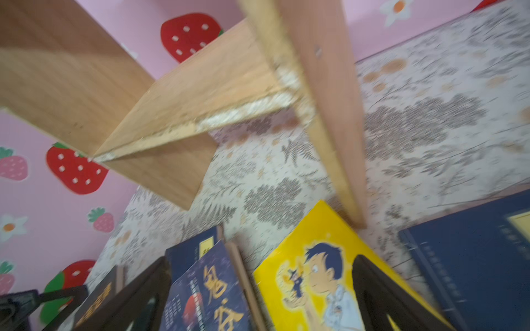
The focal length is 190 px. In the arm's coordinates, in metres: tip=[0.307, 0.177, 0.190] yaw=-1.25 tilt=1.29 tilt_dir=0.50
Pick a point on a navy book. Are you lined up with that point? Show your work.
Navy book: at (470, 252)
Spot straight below the gripper: (338, 310)
Offset right in the image ~ 0.127 m
Offset up in the image ~ 0.031 m
Image right, in the arm's axes = (cos(yaw), sin(yaw)) = (cos(-1.25), sin(-1.25)) = (0.315, -0.949)
Image up, in the arm's axes = (-sin(yaw), cos(yaw)) = (0.949, 0.315)
Move = offset right * image right + offset up * image up = 0.127 * (0.315, -0.949) + 0.031 * (0.949, 0.315) = (0.069, -0.111) m
New position = tip + move = (0.307, 0.177) + (0.069, -0.111) = (0.376, 0.066) m
Distance to move = sqrt(0.069**2 + (-0.111)**2) = 0.131 m
Lined up (within 0.02 m)? 0.131 >= 0.02, so no
